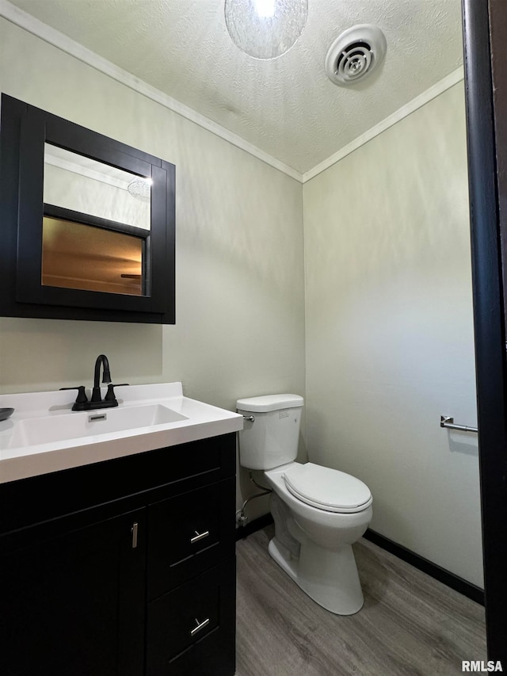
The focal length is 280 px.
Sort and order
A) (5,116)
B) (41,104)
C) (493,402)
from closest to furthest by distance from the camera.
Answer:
(493,402) < (5,116) < (41,104)

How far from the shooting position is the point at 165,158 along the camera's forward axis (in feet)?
4.83

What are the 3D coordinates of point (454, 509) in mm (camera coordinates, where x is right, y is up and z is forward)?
(957, -815, 1330)

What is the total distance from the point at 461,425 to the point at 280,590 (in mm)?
1153

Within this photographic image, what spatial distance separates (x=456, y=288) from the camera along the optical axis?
135 centimetres

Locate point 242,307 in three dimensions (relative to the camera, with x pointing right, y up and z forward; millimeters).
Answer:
(-67, 188, 1742)

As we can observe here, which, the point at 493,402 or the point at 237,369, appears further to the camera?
the point at 237,369

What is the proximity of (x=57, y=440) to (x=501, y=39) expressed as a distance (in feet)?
4.60

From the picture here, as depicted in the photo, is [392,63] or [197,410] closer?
[197,410]

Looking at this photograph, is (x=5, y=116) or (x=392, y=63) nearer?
(x=5, y=116)

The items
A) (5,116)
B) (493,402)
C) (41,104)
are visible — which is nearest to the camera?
(493,402)

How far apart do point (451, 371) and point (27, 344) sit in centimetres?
186

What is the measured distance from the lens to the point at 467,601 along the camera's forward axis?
1.25 metres

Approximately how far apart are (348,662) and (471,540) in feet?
2.44

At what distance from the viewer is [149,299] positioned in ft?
4.14

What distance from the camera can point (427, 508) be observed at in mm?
1419

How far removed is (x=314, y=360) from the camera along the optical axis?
202cm

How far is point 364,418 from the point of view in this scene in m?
1.71

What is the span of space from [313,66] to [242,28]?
0.46 metres

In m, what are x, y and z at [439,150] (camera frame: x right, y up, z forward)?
(0.94, 0.95, 1.41)

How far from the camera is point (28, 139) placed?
1001 mm

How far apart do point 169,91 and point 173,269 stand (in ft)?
3.15

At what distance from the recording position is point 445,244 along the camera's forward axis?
4.55 ft
